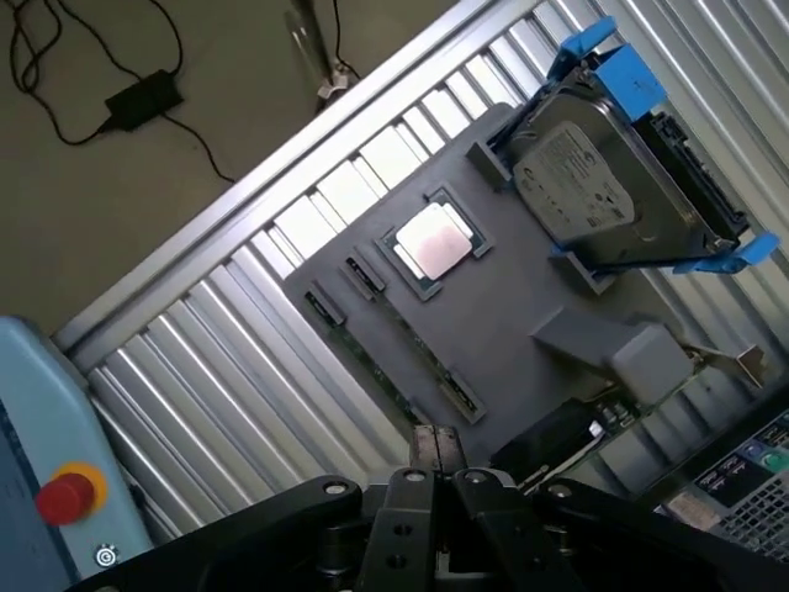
Length of the straight line joining the square processor at column 434, row 239 and the red button at column 64, row 500?

11.2 in

What's the minimum gripper opening that fits around the square processor at column 434, row 239?

1.9 in

